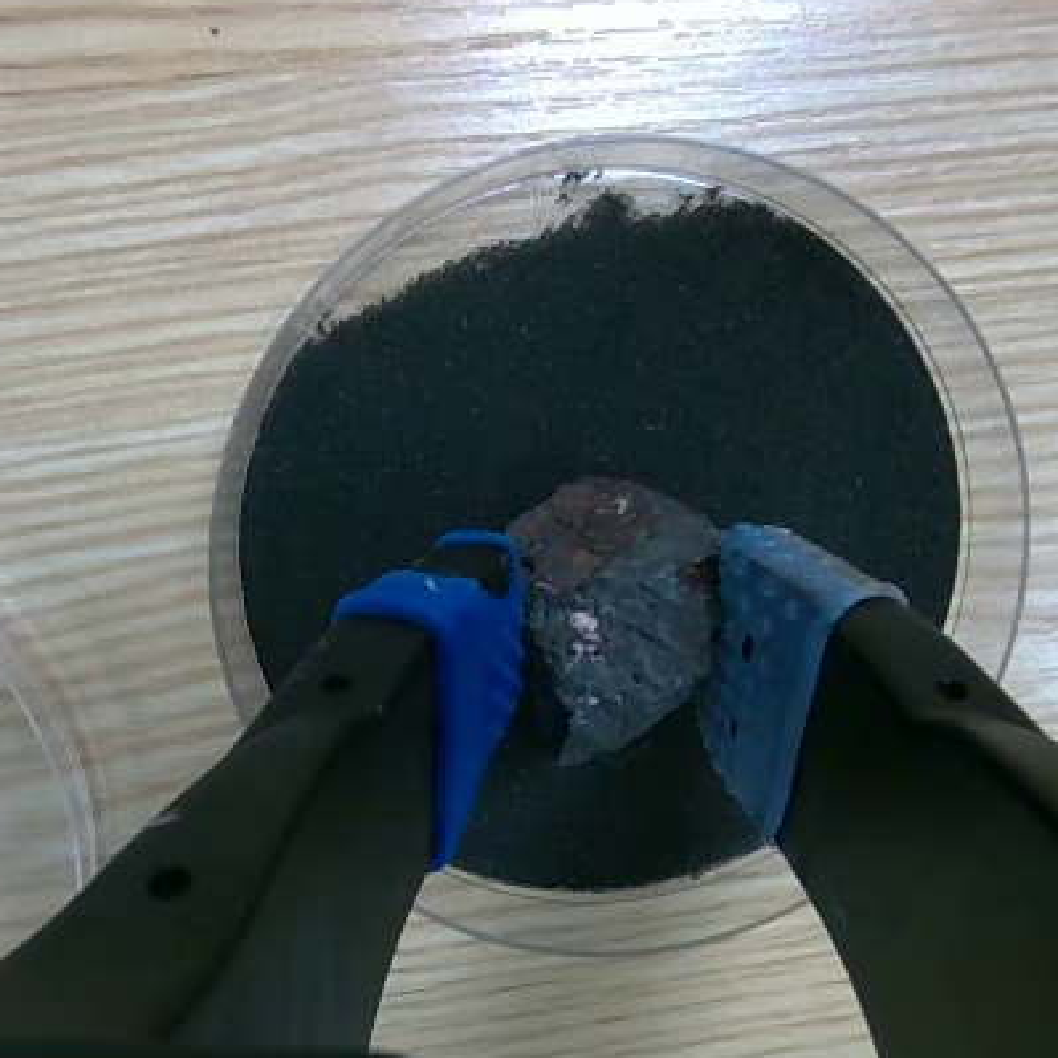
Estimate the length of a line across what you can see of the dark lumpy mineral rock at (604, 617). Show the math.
Real size ≈ 2.6 cm
Edge pixels: (528, 631), (711, 598)
Apparent size = sqrt((711 - 528)^2 + (631 - 598)^2) = 186 px
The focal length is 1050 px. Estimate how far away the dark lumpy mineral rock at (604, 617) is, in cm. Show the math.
Depth = focal length * real size / apparent size = 1050 * 2.6 / 186 = 14.7 cm
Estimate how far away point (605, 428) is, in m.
0.123
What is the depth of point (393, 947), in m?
0.123
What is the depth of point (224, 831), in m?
0.085
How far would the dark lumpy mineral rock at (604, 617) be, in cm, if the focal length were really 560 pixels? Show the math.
Depth = focal length * real size / apparent size = 560 * 2.6 / 186 = 7.8 cm
